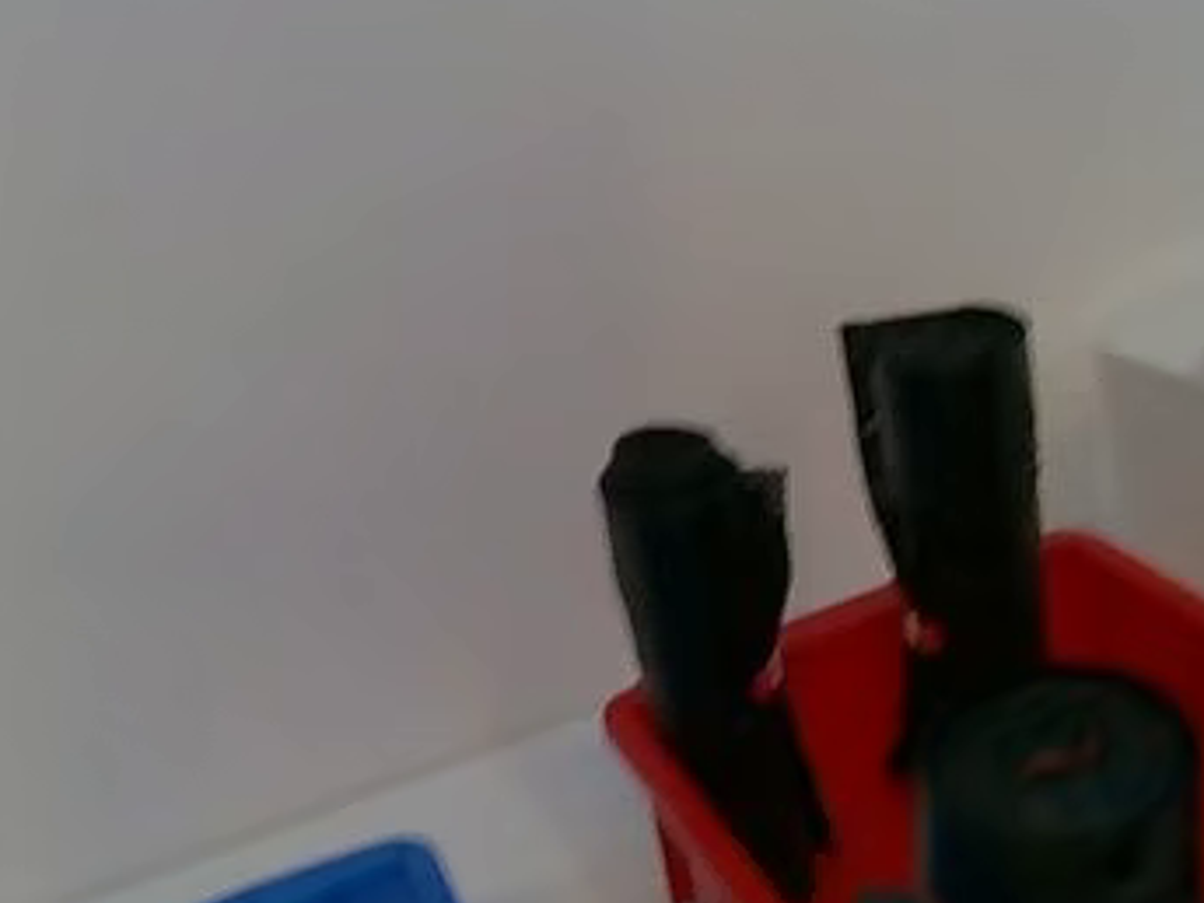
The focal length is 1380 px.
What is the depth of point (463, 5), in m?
0.438
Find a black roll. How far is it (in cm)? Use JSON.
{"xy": [939, 379], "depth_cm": 37.7}
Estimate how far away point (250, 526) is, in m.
0.480
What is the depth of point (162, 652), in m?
0.487
